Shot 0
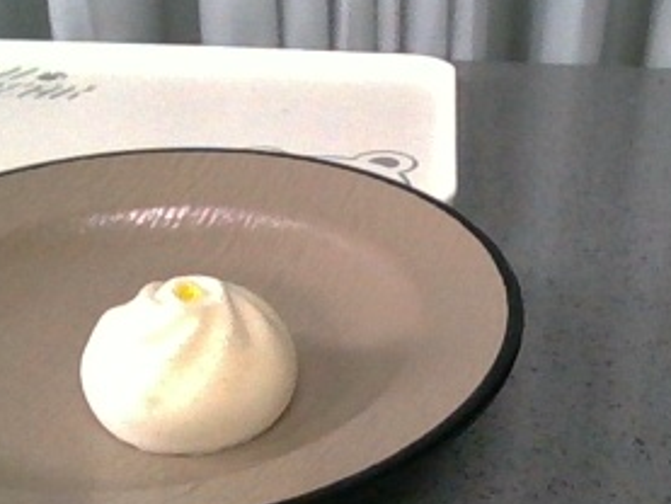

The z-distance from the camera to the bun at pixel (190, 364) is 246 mm.
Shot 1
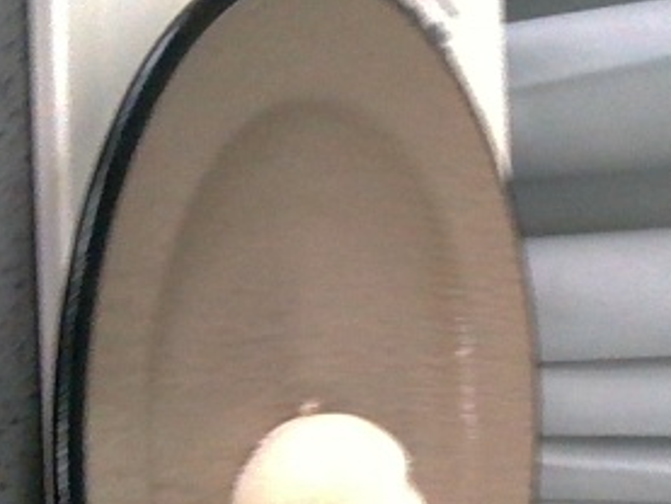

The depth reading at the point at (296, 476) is 217 mm.
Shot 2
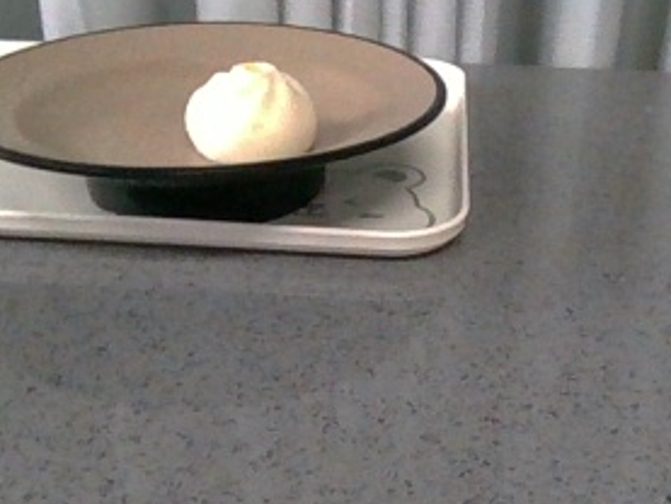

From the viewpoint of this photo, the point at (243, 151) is 424 mm away.
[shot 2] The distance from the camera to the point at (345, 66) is 520 mm.
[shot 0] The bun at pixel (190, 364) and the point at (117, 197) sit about 143 mm from each other.
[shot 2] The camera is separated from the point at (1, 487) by 278 mm.
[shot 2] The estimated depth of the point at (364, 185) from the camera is 481 mm.
